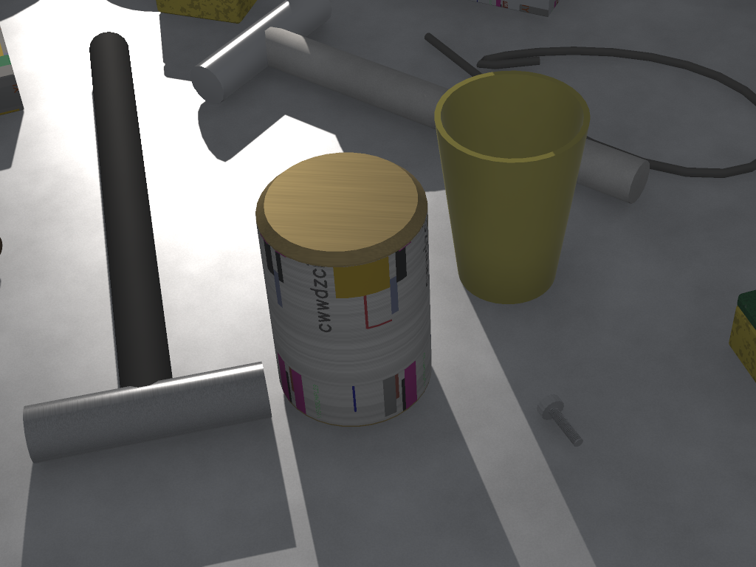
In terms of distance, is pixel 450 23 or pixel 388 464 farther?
pixel 450 23

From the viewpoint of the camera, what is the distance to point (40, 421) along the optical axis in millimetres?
570

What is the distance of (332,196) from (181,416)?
0.124m

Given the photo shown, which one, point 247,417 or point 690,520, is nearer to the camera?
point 690,520

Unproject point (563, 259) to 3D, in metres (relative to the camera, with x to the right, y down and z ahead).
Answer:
(0.098, -0.013, 0.670)

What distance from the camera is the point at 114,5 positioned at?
2.879 feet

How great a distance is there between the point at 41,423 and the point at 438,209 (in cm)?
25.1

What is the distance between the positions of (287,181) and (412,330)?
86 millimetres

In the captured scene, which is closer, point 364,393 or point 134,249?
point 364,393

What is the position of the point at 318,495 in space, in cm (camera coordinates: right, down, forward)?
(-2.6, 9.4, 56.5)

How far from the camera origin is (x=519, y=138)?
64.2cm

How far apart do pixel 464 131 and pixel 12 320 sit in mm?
252

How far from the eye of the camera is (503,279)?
0.633 metres

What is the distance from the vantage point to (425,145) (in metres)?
0.747

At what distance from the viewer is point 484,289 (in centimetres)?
64.3

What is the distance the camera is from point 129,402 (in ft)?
1.888

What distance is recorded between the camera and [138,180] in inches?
27.55
